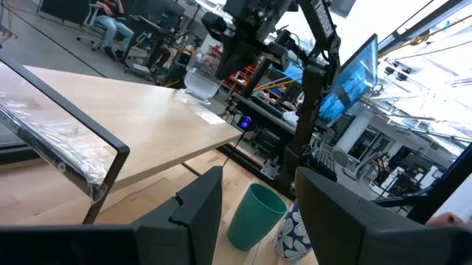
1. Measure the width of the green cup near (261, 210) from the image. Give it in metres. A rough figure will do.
0.07 m
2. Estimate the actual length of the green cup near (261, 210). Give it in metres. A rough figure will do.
0.12 m
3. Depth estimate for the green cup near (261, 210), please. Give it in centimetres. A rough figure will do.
40 cm
